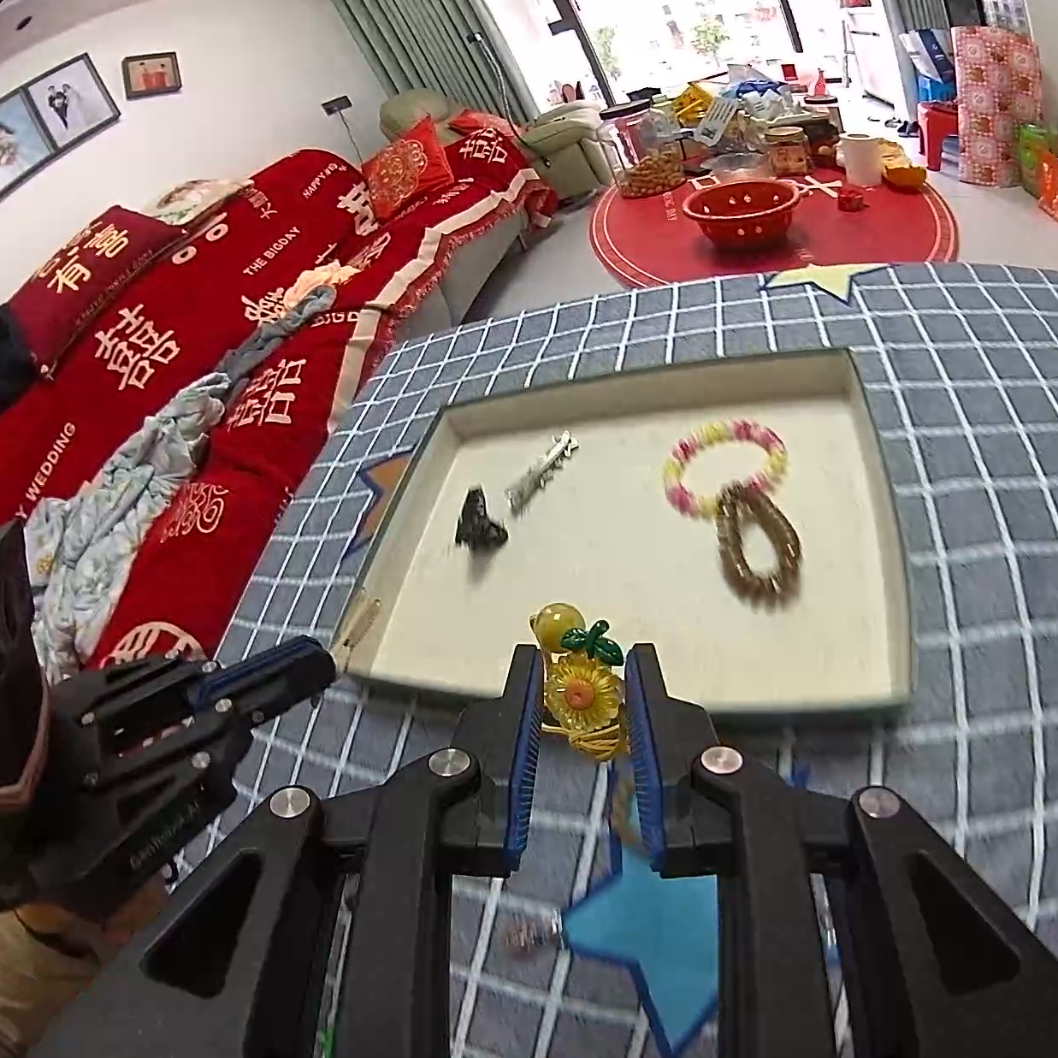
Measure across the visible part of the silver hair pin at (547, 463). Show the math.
Physical span ≈ 6.1 cm
Edges: (509, 505), (572, 437)
Span in pixels = √((572 - 509)² + (505 - 437)²) = 93 px
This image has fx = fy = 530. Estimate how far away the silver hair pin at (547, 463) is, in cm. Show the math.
Depth = focal length · physical span / span in pixels = 530 · 6.1 / 93 = 34.8 cm
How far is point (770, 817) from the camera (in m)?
0.06
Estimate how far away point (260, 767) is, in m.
0.28
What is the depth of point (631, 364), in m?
0.38
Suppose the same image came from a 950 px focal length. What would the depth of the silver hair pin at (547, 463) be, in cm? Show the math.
Depth = focal length · physical span / span in pixels = 950 · 6.1 / 93 = 62.3 cm
